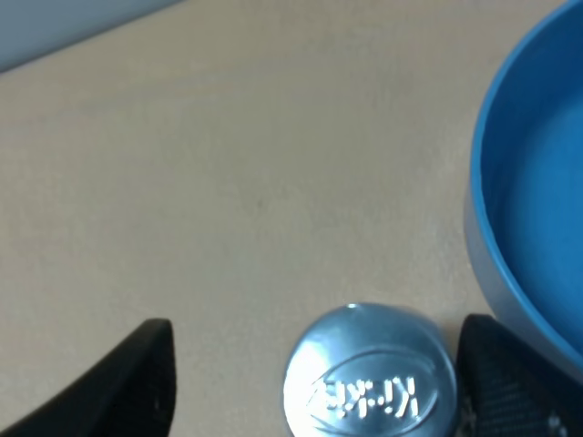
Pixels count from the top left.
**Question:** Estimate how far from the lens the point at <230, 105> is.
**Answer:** Maybe 24cm.

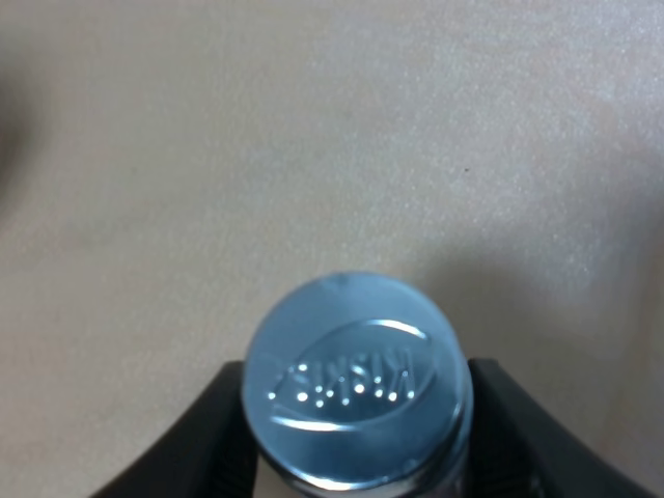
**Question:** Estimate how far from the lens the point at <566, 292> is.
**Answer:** Maybe 17cm.

